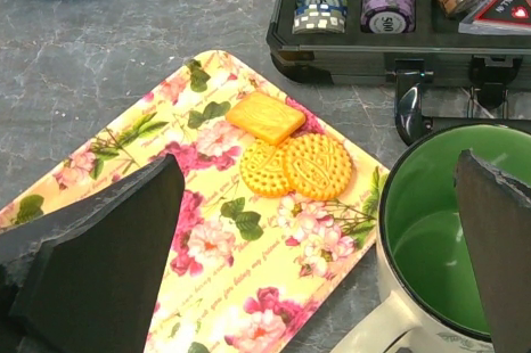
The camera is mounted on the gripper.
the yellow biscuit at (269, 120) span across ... 1.3 in
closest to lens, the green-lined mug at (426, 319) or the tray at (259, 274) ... The green-lined mug
